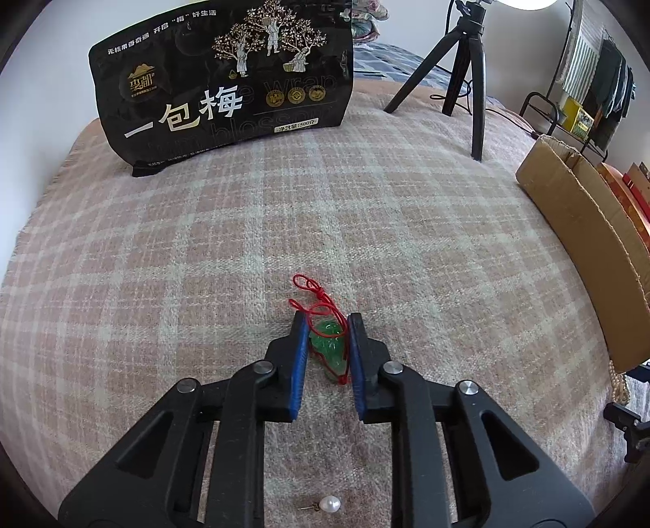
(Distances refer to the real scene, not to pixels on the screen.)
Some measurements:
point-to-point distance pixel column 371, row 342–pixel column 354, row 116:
25.5 cm
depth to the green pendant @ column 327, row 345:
11.3 cm
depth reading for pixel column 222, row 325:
11.4 cm
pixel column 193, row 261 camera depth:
13.3 cm
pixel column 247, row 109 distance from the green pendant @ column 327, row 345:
19.9 cm
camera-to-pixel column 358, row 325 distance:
10.5 cm
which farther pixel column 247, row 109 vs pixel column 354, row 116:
Pixel column 354, row 116
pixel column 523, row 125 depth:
38.0 cm
